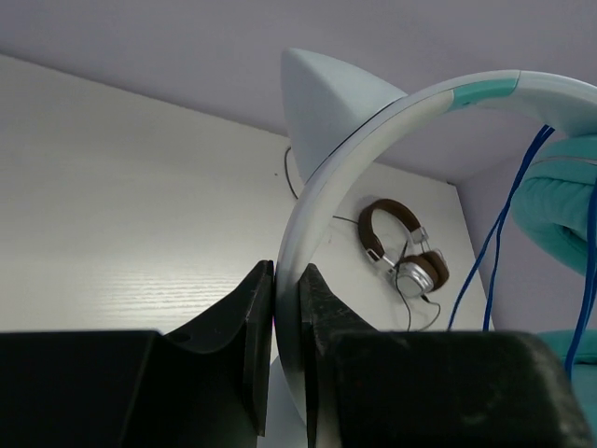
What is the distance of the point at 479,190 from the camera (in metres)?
0.907

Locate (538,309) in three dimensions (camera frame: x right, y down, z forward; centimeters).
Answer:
(50.8, 17.2, 77.3)

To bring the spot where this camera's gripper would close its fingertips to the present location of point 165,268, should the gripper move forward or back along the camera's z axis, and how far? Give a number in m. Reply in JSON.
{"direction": "forward", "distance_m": 0.308}

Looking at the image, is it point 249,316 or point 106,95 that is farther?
point 106,95

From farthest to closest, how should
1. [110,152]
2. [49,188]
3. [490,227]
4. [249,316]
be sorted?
[490,227] → [110,152] → [49,188] → [249,316]

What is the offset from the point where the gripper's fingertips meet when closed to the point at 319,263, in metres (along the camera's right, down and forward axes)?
(0.036, 0.040, 0.452)

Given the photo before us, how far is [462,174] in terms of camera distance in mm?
908

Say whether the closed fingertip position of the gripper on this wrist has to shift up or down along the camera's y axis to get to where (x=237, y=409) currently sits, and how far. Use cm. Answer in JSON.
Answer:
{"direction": "down", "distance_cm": 1.7}

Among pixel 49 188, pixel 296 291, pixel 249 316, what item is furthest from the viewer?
pixel 49 188

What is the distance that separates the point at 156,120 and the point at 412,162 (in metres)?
0.545

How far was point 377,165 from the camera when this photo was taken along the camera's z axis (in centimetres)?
78.7

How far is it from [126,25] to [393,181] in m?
0.569

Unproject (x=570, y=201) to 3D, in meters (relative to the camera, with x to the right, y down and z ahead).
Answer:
(0.099, -0.010, 0.132)

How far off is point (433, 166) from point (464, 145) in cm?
9.2

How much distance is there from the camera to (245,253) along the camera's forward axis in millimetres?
531

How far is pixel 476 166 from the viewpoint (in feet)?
2.878

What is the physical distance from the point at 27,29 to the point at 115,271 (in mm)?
291

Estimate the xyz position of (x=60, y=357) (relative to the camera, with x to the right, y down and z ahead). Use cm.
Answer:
(-2.2, 1.2, 3.3)

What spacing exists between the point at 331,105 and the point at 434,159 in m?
0.754

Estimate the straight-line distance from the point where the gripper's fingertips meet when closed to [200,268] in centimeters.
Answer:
35.9

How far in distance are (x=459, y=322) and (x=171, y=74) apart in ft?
2.300

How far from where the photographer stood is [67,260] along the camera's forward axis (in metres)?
0.399

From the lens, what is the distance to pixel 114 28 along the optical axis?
42.1cm

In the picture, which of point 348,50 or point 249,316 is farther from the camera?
point 348,50

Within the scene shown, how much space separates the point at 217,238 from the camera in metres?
0.514

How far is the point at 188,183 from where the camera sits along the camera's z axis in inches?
20.37

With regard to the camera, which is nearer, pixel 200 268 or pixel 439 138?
pixel 200 268
